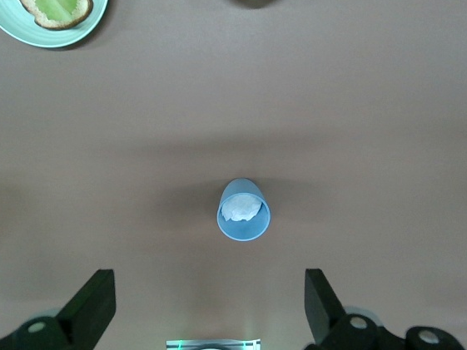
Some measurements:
Which way is the blue cup located at 242,231 from the fingertips, left or right, and how far (millimeters)? -> That's 27 mm right.
What's the forward offset of the blue cup located at 242,231 from the fingertips along the tool axis (millimeters)? -> About 339 mm, forward only.
